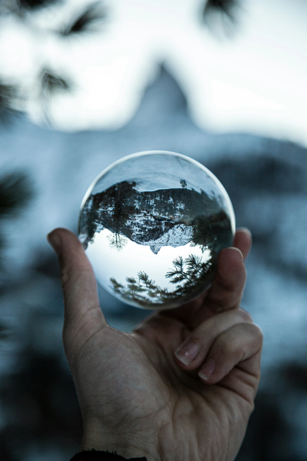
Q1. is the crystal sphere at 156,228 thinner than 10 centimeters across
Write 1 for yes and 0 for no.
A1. 1

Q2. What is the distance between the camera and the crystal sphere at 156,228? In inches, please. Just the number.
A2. 7.8

